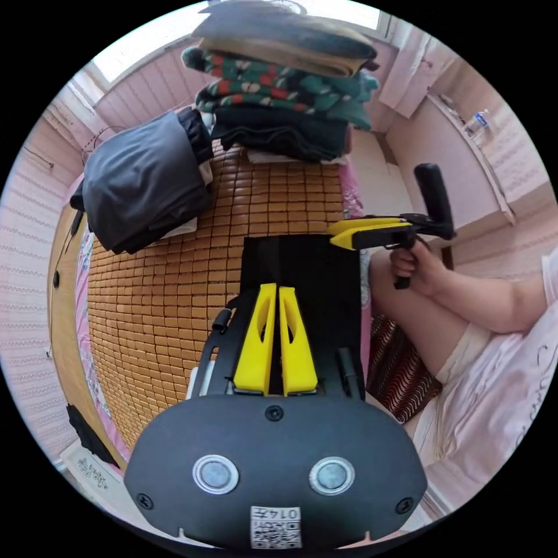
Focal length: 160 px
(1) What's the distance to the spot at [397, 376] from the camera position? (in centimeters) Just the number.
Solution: 46.0
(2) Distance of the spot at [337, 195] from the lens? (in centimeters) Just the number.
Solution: 37.6
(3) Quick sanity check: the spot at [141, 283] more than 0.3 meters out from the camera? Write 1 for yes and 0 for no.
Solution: 1
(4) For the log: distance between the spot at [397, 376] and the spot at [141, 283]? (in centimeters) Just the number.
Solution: 92.5
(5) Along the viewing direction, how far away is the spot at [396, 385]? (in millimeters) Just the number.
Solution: 444
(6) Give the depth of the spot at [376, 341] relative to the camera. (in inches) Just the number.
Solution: 27.5
